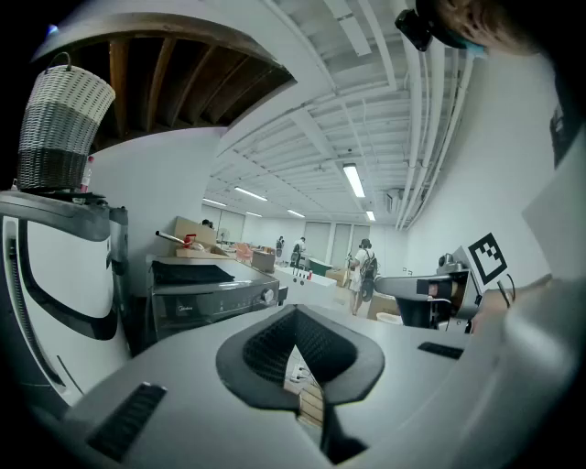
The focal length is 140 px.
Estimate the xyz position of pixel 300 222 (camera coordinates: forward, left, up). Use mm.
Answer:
(5908, -335, 624)

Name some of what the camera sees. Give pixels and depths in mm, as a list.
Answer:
- machine [215,298]: 451 mm

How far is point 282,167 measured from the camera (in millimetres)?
2860

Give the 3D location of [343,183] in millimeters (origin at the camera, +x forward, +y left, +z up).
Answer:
(2671, -1056, 1103)

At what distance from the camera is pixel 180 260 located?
67.2 cm

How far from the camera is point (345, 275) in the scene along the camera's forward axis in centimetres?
482.6

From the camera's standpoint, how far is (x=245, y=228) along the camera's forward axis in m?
6.235

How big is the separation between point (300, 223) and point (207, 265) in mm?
5272

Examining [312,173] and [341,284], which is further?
[341,284]

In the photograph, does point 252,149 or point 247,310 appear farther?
point 252,149

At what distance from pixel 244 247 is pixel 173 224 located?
4.307 meters

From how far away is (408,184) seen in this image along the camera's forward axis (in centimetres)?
178.9

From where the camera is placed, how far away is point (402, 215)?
3.244 metres

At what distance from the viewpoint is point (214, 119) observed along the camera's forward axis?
4.245 ft

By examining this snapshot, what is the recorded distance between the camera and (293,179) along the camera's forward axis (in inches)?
132.94

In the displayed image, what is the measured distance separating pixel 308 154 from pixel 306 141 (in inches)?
13.23

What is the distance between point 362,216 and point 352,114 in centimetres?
432.5

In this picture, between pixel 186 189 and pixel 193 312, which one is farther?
pixel 186 189
